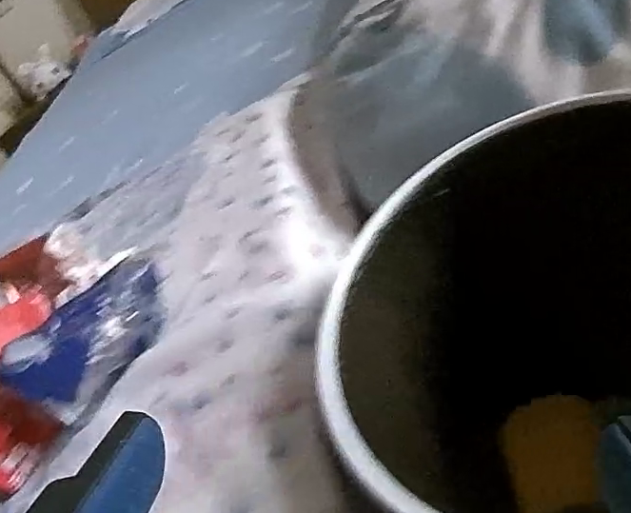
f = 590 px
Distance from camera: which is greater, the point at column 608, row 472 or the point at column 329, row 350?
Farther: the point at column 329, row 350
How far off is the point at column 429, row 266 from whoever took this picture (centimeters)?
About 25.9 cm from the camera.
Seen from the camera, which is farther off, the point at column 178, row 56 or the point at column 280, row 117?
Looks like the point at column 178, row 56.
